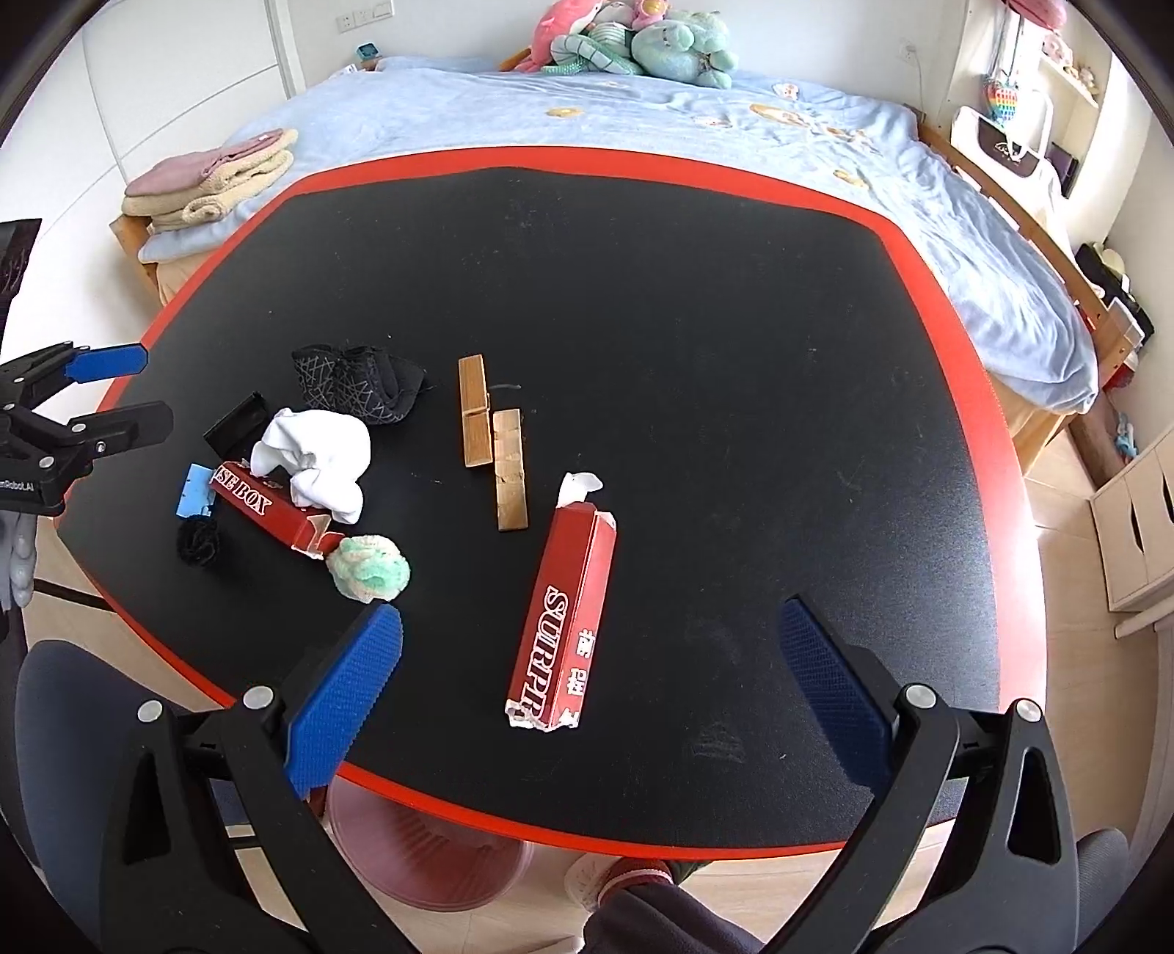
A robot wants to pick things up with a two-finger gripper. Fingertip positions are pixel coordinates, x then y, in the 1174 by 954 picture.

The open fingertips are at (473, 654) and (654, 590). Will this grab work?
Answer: No

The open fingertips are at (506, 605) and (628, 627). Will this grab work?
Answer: Yes

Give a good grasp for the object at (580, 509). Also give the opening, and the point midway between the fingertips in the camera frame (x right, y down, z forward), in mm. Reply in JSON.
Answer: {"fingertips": [[504, 603], [630, 628]], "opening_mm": 46, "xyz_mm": [-8, 51, 157]}

